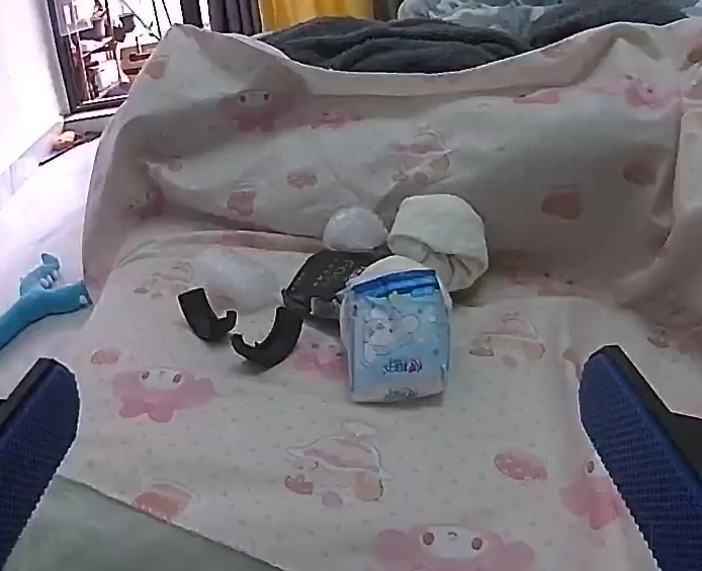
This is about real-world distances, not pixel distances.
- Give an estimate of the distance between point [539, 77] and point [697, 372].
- Just about 26.2 centimetres.
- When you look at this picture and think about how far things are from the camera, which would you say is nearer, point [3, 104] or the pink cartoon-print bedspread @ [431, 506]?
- The pink cartoon-print bedspread @ [431, 506].
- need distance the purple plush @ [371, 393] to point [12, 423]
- I can't tell, because I don't see any purple plush.
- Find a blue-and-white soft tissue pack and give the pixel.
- [395, 335]
